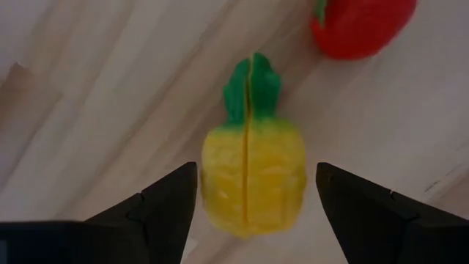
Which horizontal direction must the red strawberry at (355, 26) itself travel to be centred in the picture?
Left.

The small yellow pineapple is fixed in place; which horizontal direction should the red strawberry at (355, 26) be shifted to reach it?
Left.

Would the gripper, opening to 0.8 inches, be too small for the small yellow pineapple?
Yes.

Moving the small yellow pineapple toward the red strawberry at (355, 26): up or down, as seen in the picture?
Up.

